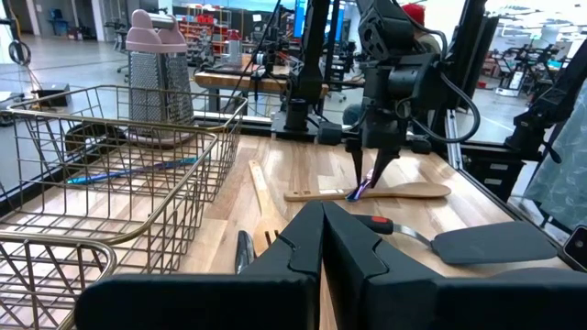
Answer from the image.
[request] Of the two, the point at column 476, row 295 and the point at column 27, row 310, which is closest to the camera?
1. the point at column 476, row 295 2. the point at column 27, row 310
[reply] 1
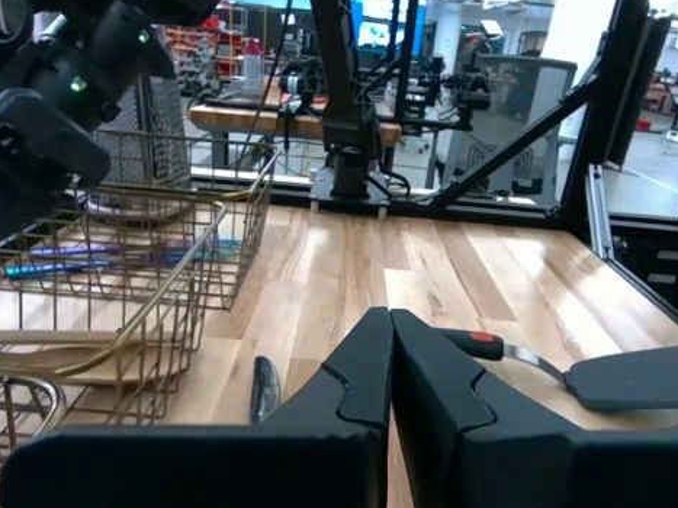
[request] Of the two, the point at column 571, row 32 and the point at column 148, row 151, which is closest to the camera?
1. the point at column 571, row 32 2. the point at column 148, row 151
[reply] 2
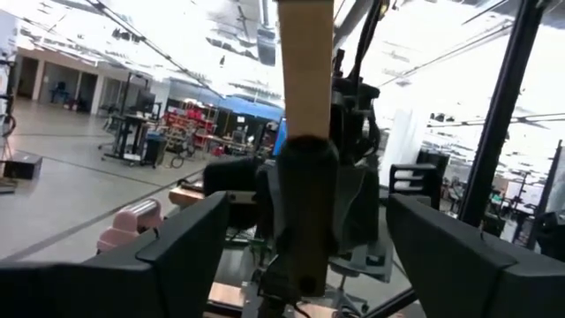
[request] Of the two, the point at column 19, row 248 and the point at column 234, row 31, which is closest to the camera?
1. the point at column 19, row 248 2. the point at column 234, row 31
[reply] 1
